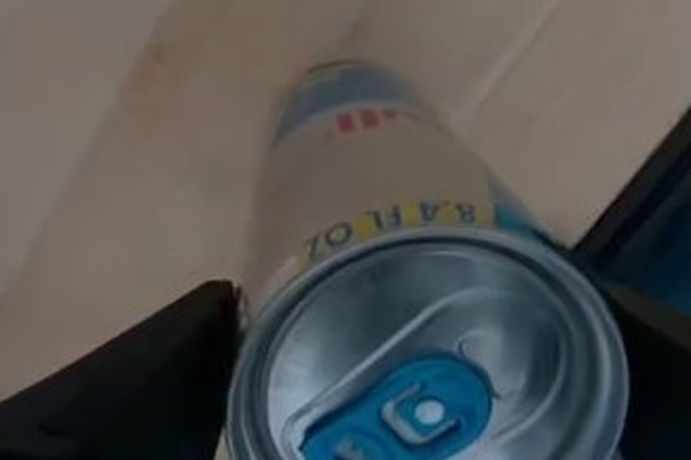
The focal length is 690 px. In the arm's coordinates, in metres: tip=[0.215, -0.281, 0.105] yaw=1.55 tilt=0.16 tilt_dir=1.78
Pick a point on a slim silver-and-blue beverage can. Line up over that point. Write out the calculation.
Slim silver-and-blue beverage can: at (404, 351)
Where the gripper would land: (420, 319)
Gap right in the picture ≈ -0.008 m
Gap up in the picture ≈ 0.007 m (measured parallel to the ground, though from here the point appears below the landing spot)
Picture right, in the arm's axes = (cos(yaw), sin(yaw)) = (cos(1.55), sin(1.55)) = (0.021, 1.000)
Picture up, in the arm's axes = (-sin(yaw), cos(yaw)) = (-1.000, 0.021)
Move = gap right × picture right + gap up × picture up = -0.008 × (0.021, 1.000) + 0.007 × (-1.000, 0.021) = (-0.007, -0.008) m
Target = tip + move = (0.215, -0.281) + (-0.007, -0.008) = (0.208, -0.289) m
Length of the move = √((-0.007)² + (-0.008)²) = 0.011 m
Lined up before moving (within 0.02 m)? 0.011 < 0.02, so yes
